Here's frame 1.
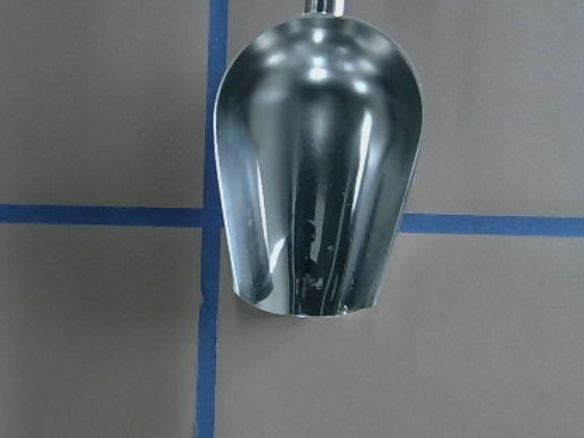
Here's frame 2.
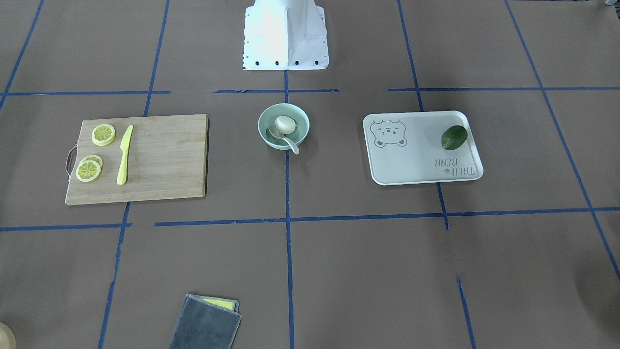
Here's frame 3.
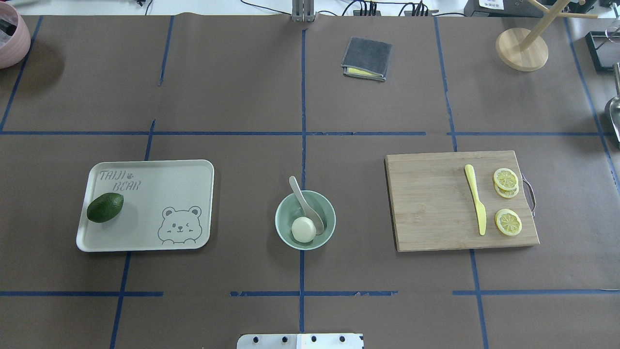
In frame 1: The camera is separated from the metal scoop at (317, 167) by 31.2 cm.
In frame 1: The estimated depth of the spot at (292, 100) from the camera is 30.6 cm.
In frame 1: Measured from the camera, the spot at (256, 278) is 32.1 cm away.
